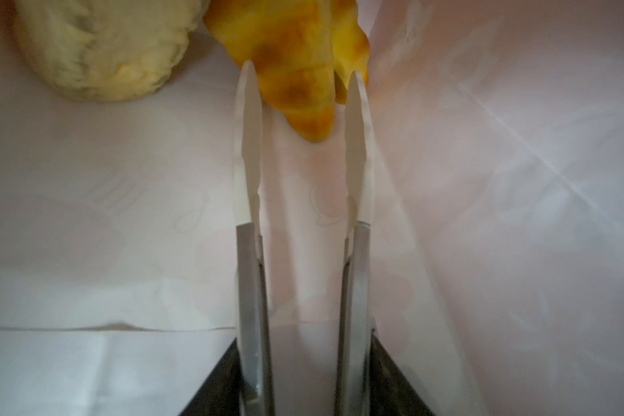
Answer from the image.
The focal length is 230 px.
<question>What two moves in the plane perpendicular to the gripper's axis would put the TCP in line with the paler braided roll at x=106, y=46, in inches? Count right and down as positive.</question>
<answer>[-4.1, -4.1]</answer>
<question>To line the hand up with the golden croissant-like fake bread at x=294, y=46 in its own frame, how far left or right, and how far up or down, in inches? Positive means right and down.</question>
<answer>[-0.2, -4.2]</answer>
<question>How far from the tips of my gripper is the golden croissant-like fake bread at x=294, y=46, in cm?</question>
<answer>15.2</answer>
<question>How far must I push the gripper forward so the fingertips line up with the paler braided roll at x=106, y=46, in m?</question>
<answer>0.087</answer>
